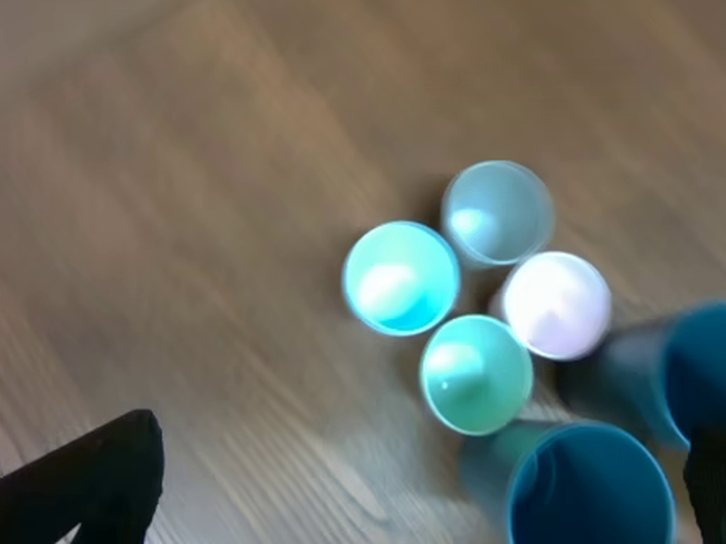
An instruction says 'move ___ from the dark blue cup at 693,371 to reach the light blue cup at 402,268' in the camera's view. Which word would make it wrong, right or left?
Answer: right
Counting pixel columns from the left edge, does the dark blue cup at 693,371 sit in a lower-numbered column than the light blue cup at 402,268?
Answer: no
